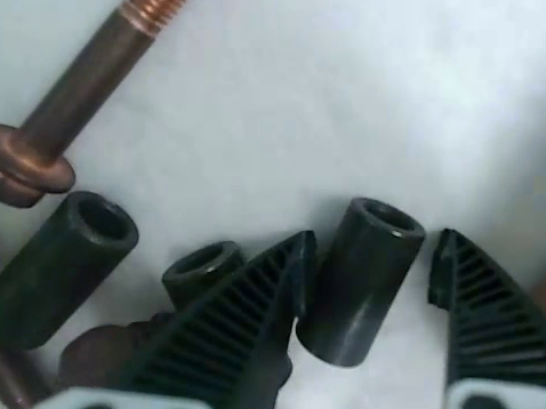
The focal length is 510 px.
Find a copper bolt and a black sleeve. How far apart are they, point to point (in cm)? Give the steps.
Copper bolt: pixel (103, 56), depth ≈ 10.1 cm
Black sleeve: pixel (360, 278), depth ≈ 11.2 cm
Offset in the image plane ≈ 6.8 cm
Depth offset = 11.2 − 10.1 = 1.1 cm
Total distance = √(offset in the image plane² + depth offset²) = √(6.8² + 1.1²) = 6.9 cm
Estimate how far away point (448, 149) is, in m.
0.11
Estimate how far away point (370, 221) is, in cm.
10.8
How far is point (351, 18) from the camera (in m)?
0.11
